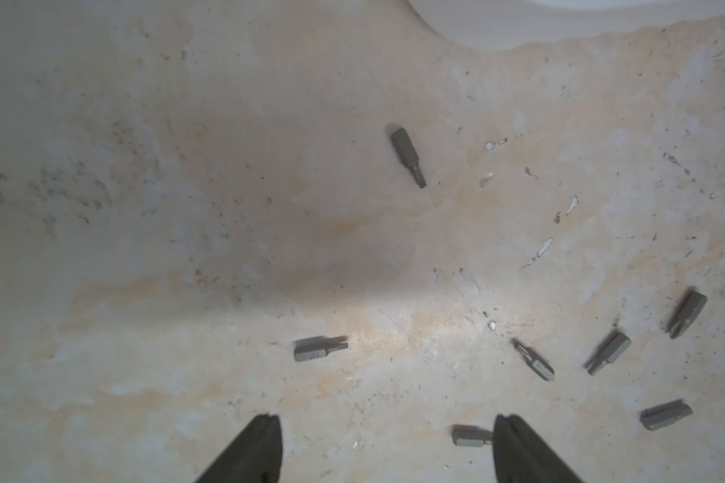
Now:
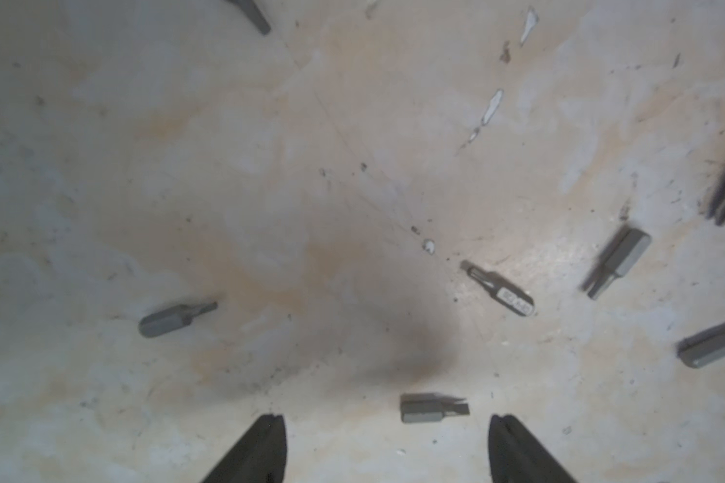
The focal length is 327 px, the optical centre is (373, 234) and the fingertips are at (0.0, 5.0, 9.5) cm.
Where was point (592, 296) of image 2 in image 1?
[591, 372]
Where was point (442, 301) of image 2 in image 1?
[494, 362]
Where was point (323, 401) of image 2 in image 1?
[400, 422]
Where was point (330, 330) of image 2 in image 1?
[416, 372]
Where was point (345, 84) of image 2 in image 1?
[460, 220]
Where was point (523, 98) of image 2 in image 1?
[564, 244]
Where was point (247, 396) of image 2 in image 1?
[348, 412]
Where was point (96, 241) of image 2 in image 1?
[277, 291]
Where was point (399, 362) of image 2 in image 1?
[457, 401]
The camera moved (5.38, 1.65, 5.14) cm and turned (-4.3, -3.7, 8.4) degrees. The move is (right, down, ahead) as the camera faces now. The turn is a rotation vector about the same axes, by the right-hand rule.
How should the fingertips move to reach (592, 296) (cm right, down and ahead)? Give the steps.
In image 1: (591, 372)
Lens distortion: small
Without the rotation = (591, 372) rotated by (4.3, 3.7, -8.4) degrees = (634, 315)
Disparity in x = 634 - 592 = 42 px
Pixels from centre = 634 - 373 = 261 px
Depth = (focal length · move right - pixels from centre · move ahead) / disparity = (327 · 5.38 - 261 · 5.14) / 42 = (1759.26 - 1341.54) / 42 = 417.72 / 42 = 9.9 cm
Right of the camera = (x - centre x) · depth / focal length = (592 - 373) · 9.9 / 327 = 6.6 cm
Down from the camera = (y - centre y) · depth / focal length = (296 - 234) · 9.9 / 327 = 1.9 cm
Offset = (right, down, depth) - fingertips = (6.6, 1.9, 9.9) - (0.0, 5.0, 9.5) = (6.6, -3.1, 0.4) cm
If I closed now, would that point be between the fingertips? no
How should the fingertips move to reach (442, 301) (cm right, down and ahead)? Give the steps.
In image 1: (494, 362)
Lens distortion: small
Without the rotation = (494, 362) rotated by (4.3, 3.7, -8.4) degrees = (531, 317)
Disparity in x = 531 - 442 = 89 px
Pixels from centre = 531 - 373 = 158 px
Depth = (focal length · move right - pixels from centre · move ahead) / disparity = (327 · 5.38 - 158 · 5.14) / 89 = (1759.26 - 812.12) / 89 = 947.14 / 89 = 10.6 cm
Right of the camera = (x - centre x) · depth / focal length = (442 - 373) · 10.6 / 327 = 2.2 cm
Down from the camera = (y - centre y) · depth / focal length = (301 - 234) · 10.6 / 327 = 2.2 cm
Offset = (right, down, depth) - fingertips = (2.2, 2.2, 10.6) - (0.0, 5.0, 9.5) = (2.2, -2.8, 1.1) cm
If I closed now, would that point be between the fingertips? no
